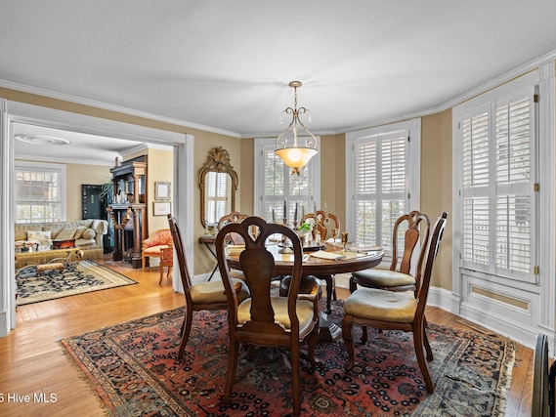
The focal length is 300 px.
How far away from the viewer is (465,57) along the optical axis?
8.02ft

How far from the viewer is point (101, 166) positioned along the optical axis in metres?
8.31

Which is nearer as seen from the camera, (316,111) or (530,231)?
(530,231)

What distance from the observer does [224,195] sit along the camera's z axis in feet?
16.2

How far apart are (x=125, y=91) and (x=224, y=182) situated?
6.76 ft

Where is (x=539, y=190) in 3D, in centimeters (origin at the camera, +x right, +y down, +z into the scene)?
(224, -15, 254)

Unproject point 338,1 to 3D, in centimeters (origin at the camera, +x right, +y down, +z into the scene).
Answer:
(36, -122, 175)

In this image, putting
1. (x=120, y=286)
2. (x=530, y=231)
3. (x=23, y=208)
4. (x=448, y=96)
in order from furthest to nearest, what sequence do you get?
(x=23, y=208), (x=120, y=286), (x=448, y=96), (x=530, y=231)

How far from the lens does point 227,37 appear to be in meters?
2.14

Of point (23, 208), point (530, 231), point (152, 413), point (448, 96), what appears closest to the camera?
point (152, 413)

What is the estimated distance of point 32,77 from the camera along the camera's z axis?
2.84m

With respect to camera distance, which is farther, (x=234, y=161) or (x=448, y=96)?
(x=234, y=161)

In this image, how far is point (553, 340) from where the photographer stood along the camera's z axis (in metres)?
2.40

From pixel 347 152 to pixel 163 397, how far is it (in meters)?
3.84

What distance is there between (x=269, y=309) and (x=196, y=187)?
10.5 ft

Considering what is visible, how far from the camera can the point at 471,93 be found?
3.15m

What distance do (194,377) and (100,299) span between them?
263 centimetres

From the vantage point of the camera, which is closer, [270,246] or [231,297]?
[231,297]

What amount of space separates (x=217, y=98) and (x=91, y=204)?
6.52 meters

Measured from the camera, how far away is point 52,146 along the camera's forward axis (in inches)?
250

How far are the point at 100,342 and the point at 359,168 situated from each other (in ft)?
12.4

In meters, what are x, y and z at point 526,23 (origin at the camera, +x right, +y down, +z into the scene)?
(1.67, -1.24, 1.99)

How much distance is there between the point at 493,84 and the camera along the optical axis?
9.52 feet
